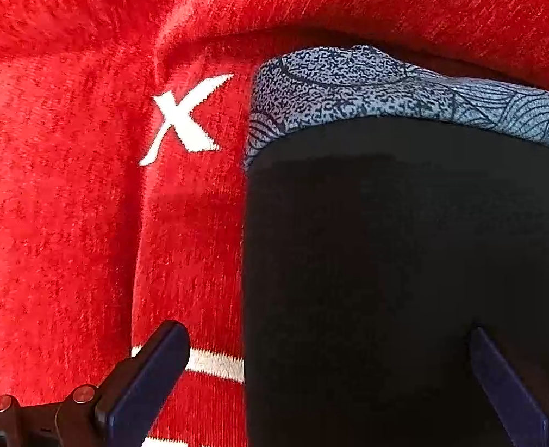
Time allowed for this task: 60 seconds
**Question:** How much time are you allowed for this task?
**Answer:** I am allowed 60 seconds for this task.

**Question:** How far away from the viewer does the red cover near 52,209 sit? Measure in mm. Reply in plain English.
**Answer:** In camera coordinates, the red cover near 52,209 has a depth of 181 mm.

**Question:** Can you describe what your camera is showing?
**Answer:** A dark piece of fabric with a grey patterned edge lies on a red textile with white markings, including an X shape, and my gripper's two fingers are visible near the bottom.

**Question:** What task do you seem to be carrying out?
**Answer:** I seem to be reaching for a piece of dark fabric with a patterned edge, perhaps to pick it up or fold it.

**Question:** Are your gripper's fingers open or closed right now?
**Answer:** My gripper's fingers are open, with a wide gap between them.

